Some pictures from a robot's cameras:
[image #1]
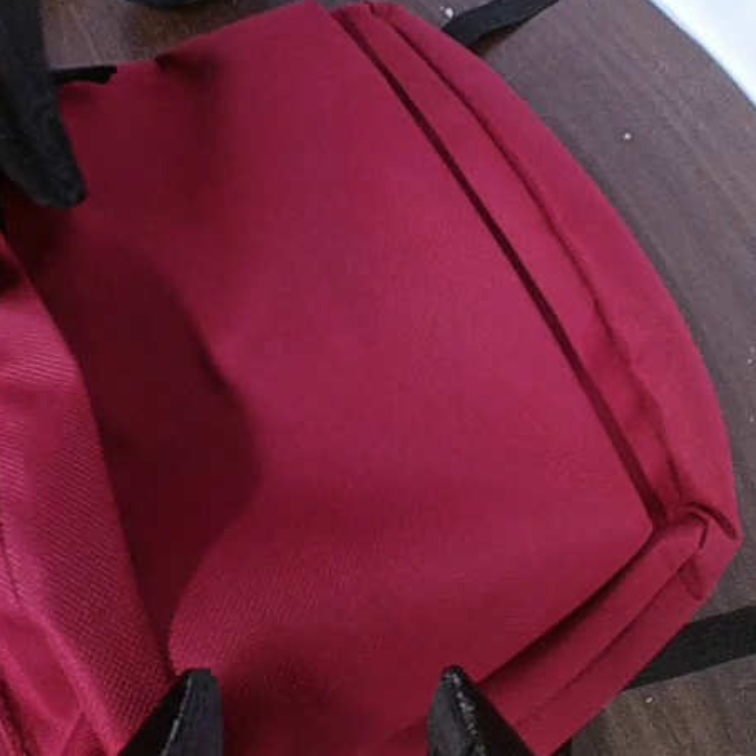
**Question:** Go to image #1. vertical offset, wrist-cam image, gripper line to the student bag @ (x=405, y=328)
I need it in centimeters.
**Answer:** up by 3.7 cm

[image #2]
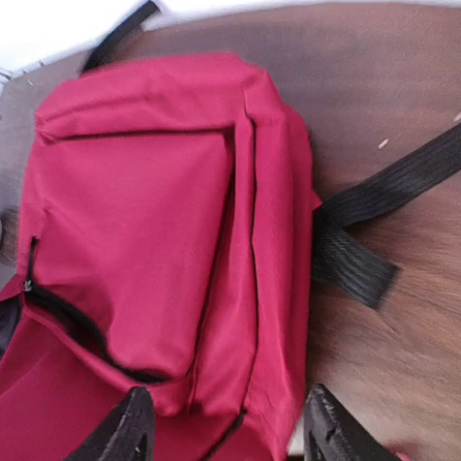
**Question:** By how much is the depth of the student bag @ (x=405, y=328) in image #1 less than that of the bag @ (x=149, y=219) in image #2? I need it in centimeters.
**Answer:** 3.9 cm

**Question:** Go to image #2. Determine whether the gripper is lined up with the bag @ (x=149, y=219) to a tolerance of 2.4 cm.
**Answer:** nope

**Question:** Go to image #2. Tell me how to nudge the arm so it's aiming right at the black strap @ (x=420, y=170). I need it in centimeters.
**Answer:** right by 12.0 cm and up by 4.8 cm

